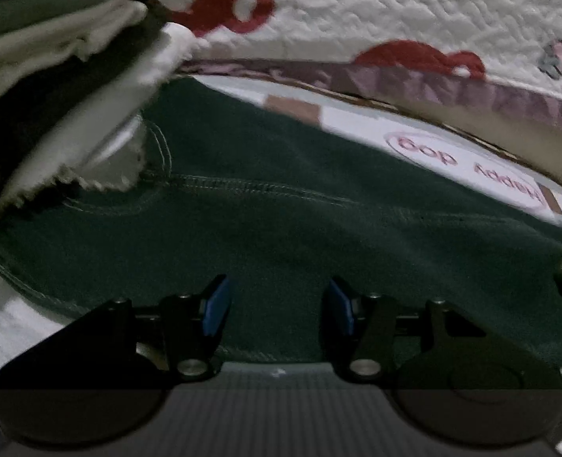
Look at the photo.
(1) Find the distance between the white printed sheet at column 467, row 166 and the camera. Give it in centimeters.
Solution: Around 29.9 cm.
(2) In this image, which is closer: point column 367, row 66 or point column 232, row 388?
Solution: Point column 232, row 388.
(3) How far is point column 352, row 49 from me, looking through this camera in centimeters?
Solution: Around 31.9 cm.
(4) what's the real distance the white printed sheet at column 467, row 166 to point column 232, row 388
Give it in centimeters.
Solution: Around 35.4 cm.
(5) Checking: how far is point column 453, row 283 from point column 301, row 89 in centimeters?
Solution: Around 29.7 cm.
(6) Would you say point column 453, row 283 or point column 301, row 89 is farther from the camera?
Solution: Point column 301, row 89.
